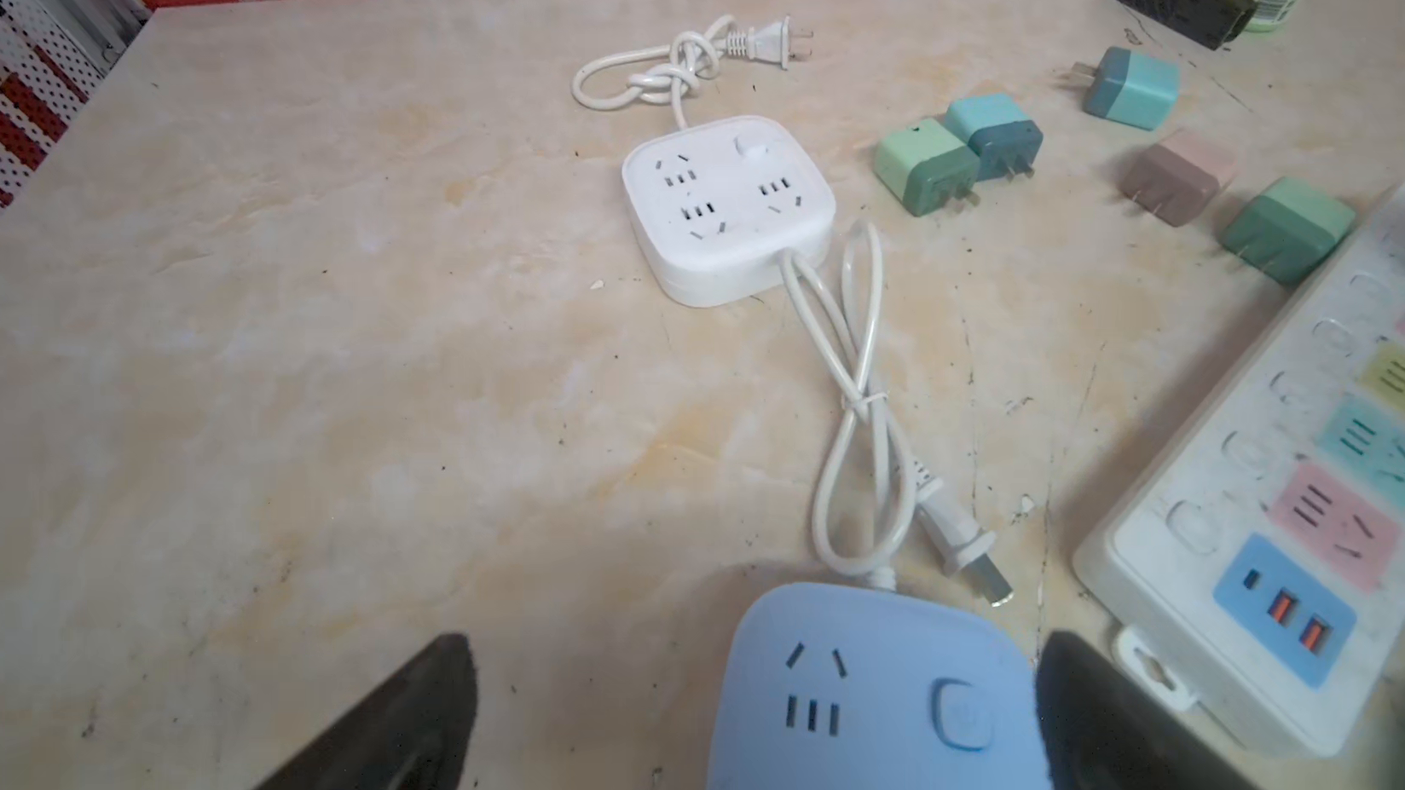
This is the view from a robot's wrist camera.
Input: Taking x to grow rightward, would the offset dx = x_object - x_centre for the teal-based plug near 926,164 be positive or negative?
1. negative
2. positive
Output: 2
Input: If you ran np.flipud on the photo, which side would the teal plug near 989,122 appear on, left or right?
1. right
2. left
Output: 1
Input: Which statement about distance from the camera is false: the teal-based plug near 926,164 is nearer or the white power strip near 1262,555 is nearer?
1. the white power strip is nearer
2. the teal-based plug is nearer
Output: 2
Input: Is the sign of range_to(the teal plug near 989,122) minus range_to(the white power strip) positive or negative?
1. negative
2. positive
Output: 2
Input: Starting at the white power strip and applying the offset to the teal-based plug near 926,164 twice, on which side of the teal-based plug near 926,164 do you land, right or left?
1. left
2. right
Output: 1
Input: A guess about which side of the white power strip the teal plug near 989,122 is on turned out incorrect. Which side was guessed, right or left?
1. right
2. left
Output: 1
